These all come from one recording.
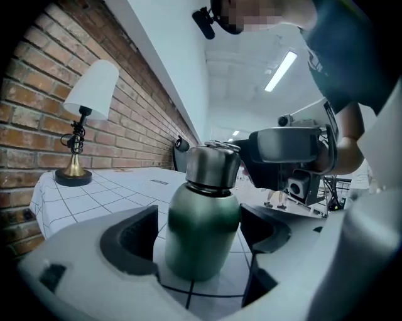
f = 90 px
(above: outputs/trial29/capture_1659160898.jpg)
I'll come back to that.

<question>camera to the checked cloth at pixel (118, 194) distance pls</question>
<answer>20.4 centimetres.</answer>
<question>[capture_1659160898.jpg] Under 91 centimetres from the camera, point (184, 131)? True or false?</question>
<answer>false</answer>
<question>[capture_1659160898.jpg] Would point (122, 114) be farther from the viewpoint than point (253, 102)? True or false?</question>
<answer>false</answer>
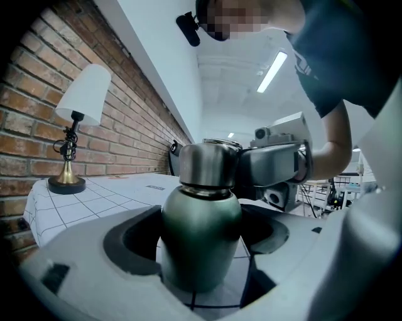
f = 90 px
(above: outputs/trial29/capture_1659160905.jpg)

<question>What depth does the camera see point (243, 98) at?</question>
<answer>Looks like 264.3 centimetres.</answer>
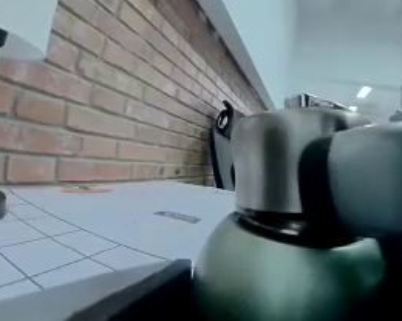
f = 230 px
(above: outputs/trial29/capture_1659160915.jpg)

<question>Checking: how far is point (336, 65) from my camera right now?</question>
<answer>Point (336, 65) sits about 257.7 centimetres away.</answer>
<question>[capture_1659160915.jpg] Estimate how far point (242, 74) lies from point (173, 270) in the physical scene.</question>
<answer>Somewhere around 161.4 centimetres.</answer>
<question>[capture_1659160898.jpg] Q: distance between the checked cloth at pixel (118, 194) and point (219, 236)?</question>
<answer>~27.6 centimetres</answer>
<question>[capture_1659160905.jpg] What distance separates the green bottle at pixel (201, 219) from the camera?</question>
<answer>About 6.9 centimetres.</answer>
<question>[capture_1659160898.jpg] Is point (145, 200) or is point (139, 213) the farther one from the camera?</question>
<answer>It's point (145, 200).</answer>
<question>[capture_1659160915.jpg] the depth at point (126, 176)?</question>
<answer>74.0 centimetres from the camera.</answer>
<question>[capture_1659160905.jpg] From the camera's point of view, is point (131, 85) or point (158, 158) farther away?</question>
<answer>Point (158, 158) is the farther one.</answer>
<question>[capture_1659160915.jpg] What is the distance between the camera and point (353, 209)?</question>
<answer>Somewhere near 3.9 centimetres.</answer>
